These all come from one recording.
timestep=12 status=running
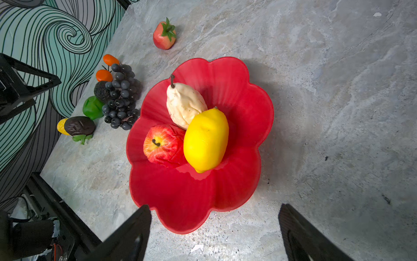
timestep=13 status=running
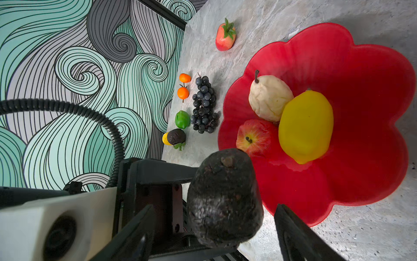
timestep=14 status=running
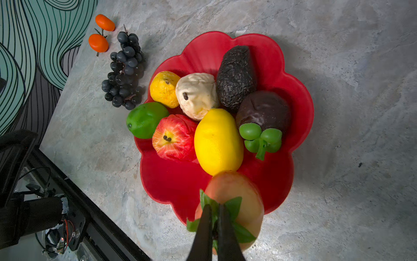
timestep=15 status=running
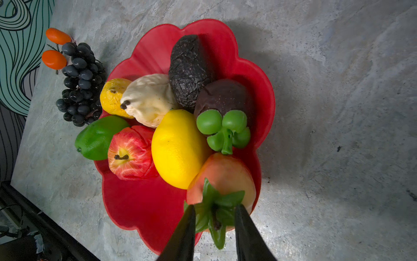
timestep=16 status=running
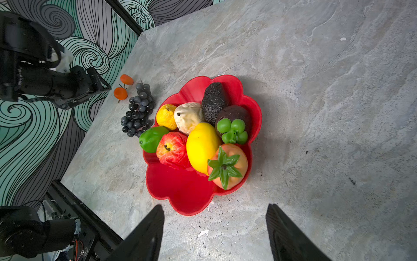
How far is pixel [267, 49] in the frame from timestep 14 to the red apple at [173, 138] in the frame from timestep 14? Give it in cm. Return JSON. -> {"value_cm": 16.5}
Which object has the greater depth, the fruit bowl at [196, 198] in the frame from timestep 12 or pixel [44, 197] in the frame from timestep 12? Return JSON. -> {"value": "pixel [44, 197] in the frame from timestep 12"}
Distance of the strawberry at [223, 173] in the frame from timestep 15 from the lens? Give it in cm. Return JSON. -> {"value_cm": 10.6}
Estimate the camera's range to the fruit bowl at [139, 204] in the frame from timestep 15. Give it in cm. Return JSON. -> {"value_cm": 19.5}
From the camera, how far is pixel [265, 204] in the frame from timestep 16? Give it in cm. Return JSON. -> {"value_cm": 22.6}
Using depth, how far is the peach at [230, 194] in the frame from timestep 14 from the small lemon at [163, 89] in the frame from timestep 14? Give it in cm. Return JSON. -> {"value_cm": 17.3}
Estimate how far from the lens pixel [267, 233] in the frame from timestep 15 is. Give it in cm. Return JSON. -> {"value_cm": 16.2}
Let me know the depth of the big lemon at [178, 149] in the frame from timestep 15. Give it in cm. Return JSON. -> {"value_cm": 15.1}
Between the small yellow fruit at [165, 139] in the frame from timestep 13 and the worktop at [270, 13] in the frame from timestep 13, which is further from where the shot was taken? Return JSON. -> {"value": "small yellow fruit"}
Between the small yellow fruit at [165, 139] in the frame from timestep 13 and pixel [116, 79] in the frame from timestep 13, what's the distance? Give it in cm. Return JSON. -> {"value_cm": 33.9}
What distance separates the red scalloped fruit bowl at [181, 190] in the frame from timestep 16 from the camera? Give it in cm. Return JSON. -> {"value_cm": 27.1}
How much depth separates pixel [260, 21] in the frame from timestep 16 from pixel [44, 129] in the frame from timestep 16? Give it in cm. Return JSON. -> {"value_cm": 14.3}
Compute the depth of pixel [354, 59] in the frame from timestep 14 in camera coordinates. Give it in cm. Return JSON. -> {"value_cm": 19.3}
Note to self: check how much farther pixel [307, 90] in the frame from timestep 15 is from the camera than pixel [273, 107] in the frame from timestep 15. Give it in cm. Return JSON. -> {"value_cm": 3.9}
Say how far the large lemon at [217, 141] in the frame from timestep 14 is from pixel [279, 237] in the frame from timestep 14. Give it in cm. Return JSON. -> {"value_cm": 13.7}
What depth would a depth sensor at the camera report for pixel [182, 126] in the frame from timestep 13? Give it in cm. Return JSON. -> {"value_cm": 51.0}
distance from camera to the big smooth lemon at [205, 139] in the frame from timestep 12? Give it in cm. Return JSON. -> {"value_cm": 19.9}
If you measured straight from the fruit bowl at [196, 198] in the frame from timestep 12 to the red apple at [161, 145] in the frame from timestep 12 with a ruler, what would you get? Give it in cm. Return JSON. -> {"value_cm": 8.9}
